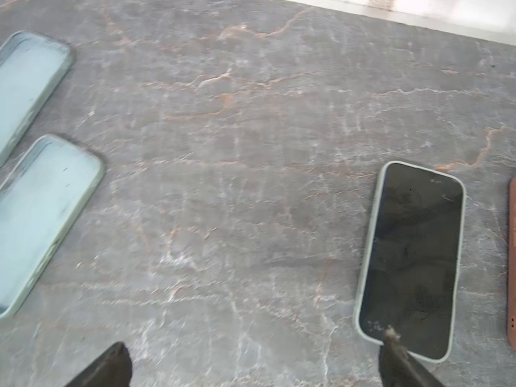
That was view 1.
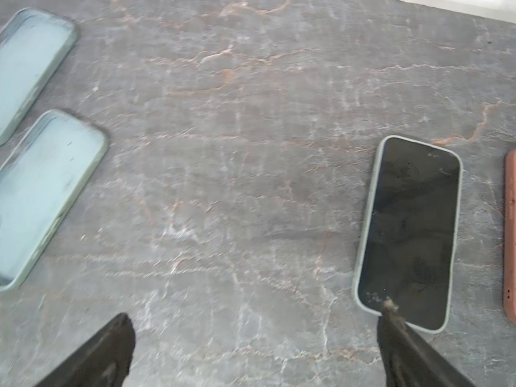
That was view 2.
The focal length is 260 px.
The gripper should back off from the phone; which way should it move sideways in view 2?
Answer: left
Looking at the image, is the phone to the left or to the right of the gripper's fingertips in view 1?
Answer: right
